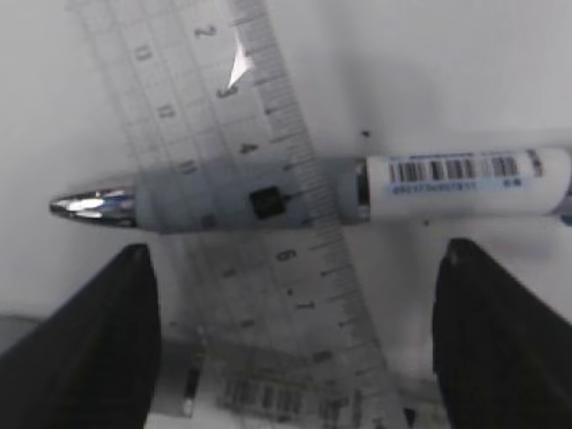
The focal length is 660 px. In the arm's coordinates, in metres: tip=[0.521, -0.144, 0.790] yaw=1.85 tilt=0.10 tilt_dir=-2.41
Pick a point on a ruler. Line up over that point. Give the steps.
Ruler: pixel (231, 161)
Where the gripper would land: (294, 261)
Gap right in the picture ≈ -0.011 m
Gap up in the picture ≈ 0.021 m
Picture right, in the arm's axes = (cos(yaw), sin(yaw)) = (cos(1.85), sin(1.85)) = (-0.276, 0.961)
Picture up, in the arm's axes = (-sin(yaw), cos(yaw)) = (-0.961, -0.276)
Move = gap right × picture right + gap up × picture up = -0.011 × (-0.276, 0.961) + 0.021 × (-0.961, -0.276) = (-0.017, -0.016) m
New position = tip + move = (0.521, -0.144) + (-0.017, -0.016) = (0.504, -0.160) m
Length of the move = √((-0.017)² + (-0.016)²) = 0.023 m
Lined up before the move (within 0.02 m)? 0.023 ≥ 0.02, so no
